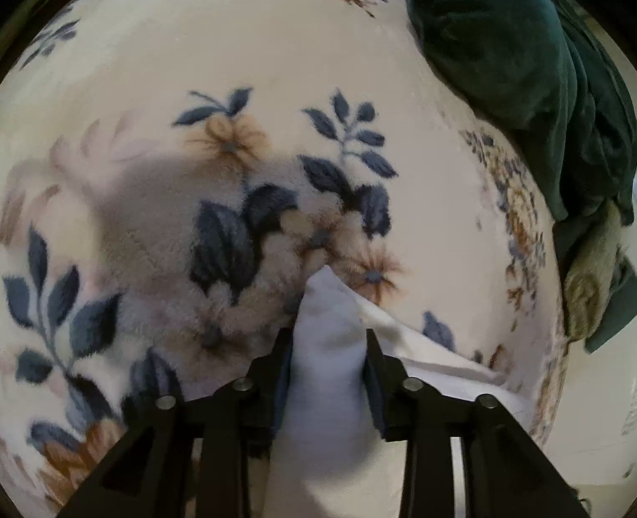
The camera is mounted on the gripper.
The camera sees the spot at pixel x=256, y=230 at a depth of 4 inches.
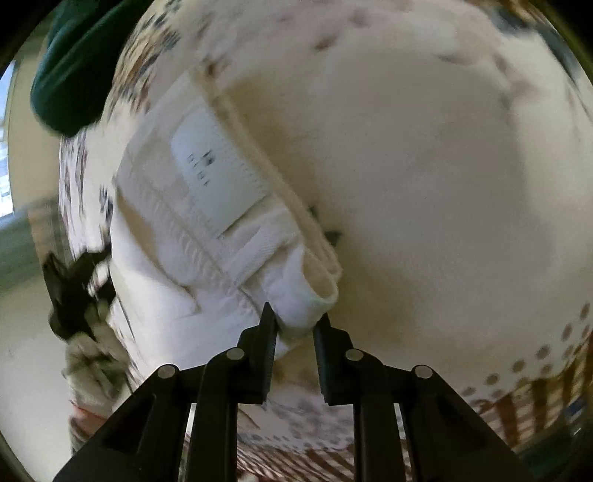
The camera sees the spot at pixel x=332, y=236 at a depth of 5 inches.
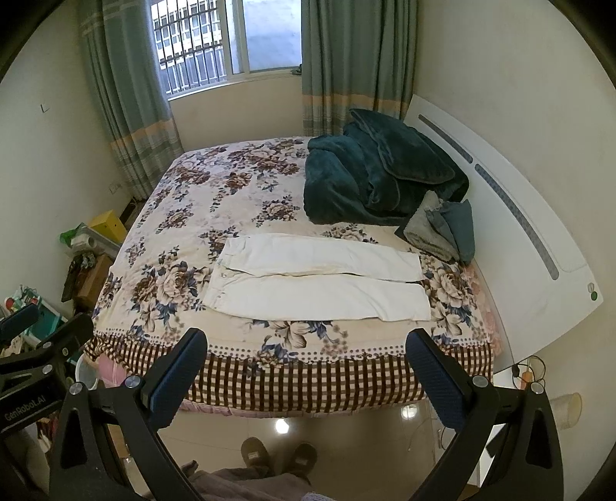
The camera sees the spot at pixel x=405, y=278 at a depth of 35 inches.
